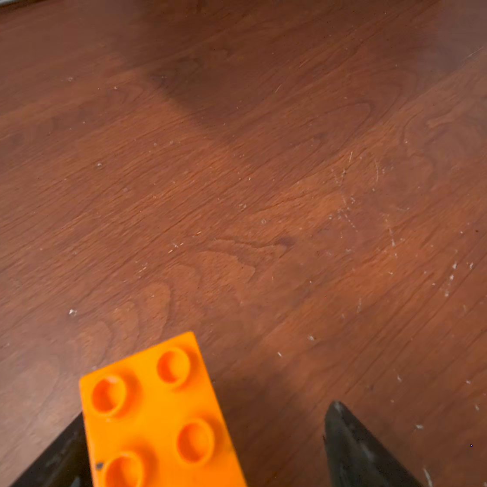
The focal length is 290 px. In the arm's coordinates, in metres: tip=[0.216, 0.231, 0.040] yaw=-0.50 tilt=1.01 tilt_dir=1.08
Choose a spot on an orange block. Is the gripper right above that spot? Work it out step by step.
Orange block: at (162, 453)
Where the gripper would land: (217, 421)
Error right in the picture ≈ -0.011 m
Error up in the picture ≈ -0.007 m
Picture right, in the arm's axes = (cos(yaw), sin(yaw)) = (cos(-0.50), sin(-0.50)) = (0.878, -0.479)
Picture up, in the arm's axes = (-sin(yaw), cos(yaw)) = (0.479, 0.878)
Move = error right × picture right + error up × picture up = -0.011 × (0.878, -0.479) + (-0.007) × (0.479, 0.878) = (-0.013, -0.001) m
Goal = tip + move = (0.216, 0.231) + (-0.013, -0.001) = (0.203, 0.230) m
Distance to move = √((-0.013)² + (-0.001)²) = 0.013 m
Lined up (within 0.02 m)? 0.013 < 0.02, so yes
